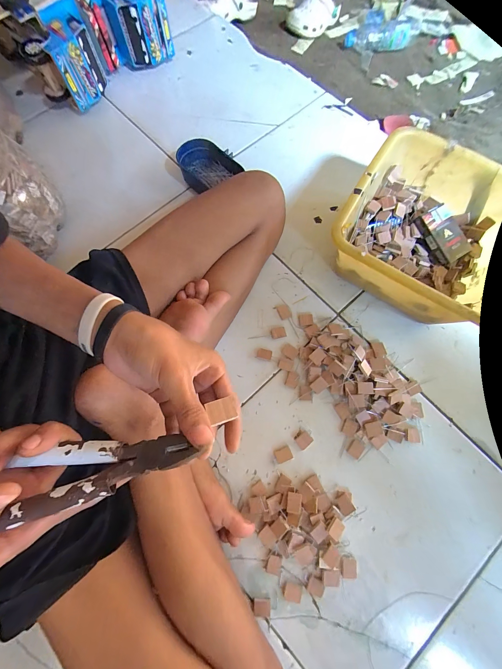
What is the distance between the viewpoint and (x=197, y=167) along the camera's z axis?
21.18 inches

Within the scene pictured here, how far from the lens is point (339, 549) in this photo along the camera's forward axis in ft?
1.23

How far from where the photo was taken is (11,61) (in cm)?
61.6

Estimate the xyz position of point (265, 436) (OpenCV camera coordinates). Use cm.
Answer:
(2.4, 16.4, 42.3)

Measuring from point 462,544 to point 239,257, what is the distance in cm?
53.4

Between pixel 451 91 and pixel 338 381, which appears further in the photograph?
pixel 451 91

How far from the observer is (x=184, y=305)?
1.228ft

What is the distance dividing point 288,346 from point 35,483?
13.86 inches

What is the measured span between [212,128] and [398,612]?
93.4 cm

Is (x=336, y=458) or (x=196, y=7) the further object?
(x=196, y=7)

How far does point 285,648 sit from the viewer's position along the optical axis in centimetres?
35.6

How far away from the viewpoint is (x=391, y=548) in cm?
38.3

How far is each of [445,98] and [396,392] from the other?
101.9 cm

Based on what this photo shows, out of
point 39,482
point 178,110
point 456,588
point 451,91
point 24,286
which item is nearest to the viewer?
point 39,482

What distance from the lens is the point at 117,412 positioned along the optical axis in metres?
0.31

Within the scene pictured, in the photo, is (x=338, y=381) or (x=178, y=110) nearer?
(x=338, y=381)

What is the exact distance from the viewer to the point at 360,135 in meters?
0.66

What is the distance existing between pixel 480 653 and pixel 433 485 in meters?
0.21

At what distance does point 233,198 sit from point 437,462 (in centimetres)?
51.1

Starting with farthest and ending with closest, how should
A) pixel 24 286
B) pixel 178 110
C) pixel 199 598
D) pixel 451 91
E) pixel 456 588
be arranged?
pixel 451 91
pixel 178 110
pixel 456 588
pixel 199 598
pixel 24 286

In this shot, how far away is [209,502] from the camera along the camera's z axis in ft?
1.15

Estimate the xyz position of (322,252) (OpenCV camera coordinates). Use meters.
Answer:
(0.137, -0.158, 0.504)

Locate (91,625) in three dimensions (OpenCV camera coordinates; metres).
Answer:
(-0.164, 0.299, 0.270)
